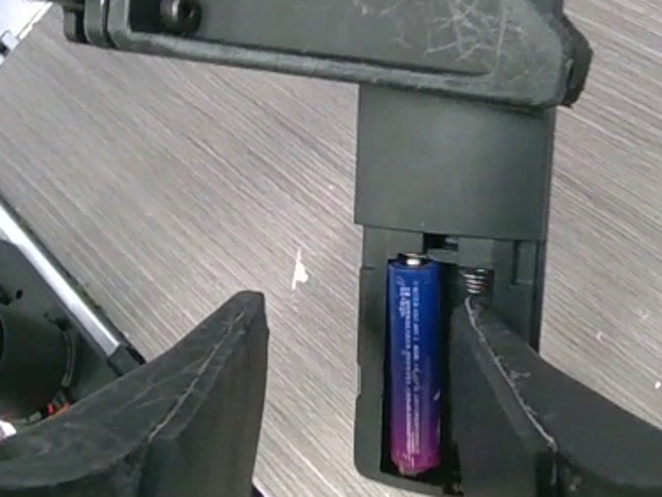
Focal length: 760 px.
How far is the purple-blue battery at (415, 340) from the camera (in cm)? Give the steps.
True span ≈ 4.6 cm
Endpoints: (415, 254), (415, 476)
Span in pixels = 476 - 254 = 222 px
Depth = focal length · true span / span in pixels = 760 · 4.6 / 222 = 15.7 cm
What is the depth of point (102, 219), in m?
0.50
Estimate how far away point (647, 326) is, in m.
0.36
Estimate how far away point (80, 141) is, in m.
0.53
